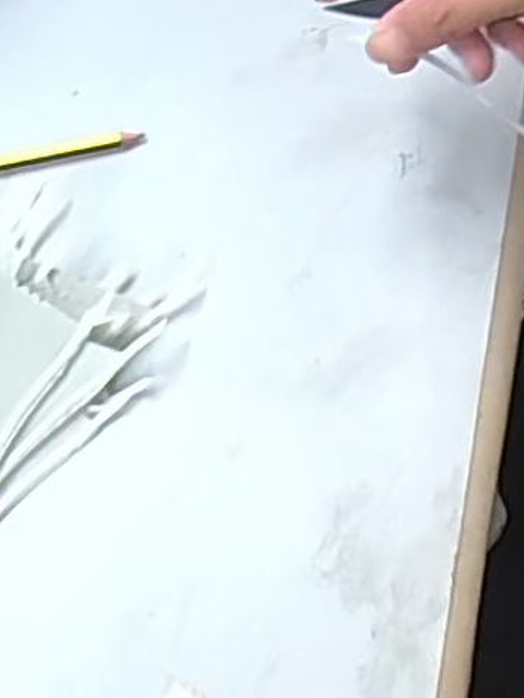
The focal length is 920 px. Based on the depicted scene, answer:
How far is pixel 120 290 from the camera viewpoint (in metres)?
0.393

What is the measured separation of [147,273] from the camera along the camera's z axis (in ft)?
1.300

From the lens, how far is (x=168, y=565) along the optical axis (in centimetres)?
36.9

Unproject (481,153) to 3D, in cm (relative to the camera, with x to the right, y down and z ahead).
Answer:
(9.9, -8.8, 40.3)

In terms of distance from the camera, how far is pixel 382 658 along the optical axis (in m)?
0.357

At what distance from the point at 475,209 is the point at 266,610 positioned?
18.6 cm

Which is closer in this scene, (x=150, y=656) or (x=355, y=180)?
(x=150, y=656)

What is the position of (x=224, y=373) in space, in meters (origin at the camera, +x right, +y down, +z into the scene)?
(-0.015, 0.009, 0.386)

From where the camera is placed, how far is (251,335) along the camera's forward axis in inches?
15.35

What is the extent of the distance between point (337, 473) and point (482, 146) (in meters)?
0.159

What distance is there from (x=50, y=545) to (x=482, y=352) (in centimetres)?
18.7

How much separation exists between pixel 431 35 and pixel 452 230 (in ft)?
0.362

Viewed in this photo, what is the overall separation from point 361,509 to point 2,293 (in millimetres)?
161

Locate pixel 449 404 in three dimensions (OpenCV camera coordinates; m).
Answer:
(0.077, 0.022, 0.378)

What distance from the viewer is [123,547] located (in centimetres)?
37.1

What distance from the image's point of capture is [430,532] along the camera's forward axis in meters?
0.367

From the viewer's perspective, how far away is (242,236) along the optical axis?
0.403 metres

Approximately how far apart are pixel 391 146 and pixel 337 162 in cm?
2.6

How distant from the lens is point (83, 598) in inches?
14.44

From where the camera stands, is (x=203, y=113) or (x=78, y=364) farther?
(x=203, y=113)

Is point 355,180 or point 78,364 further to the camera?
point 355,180
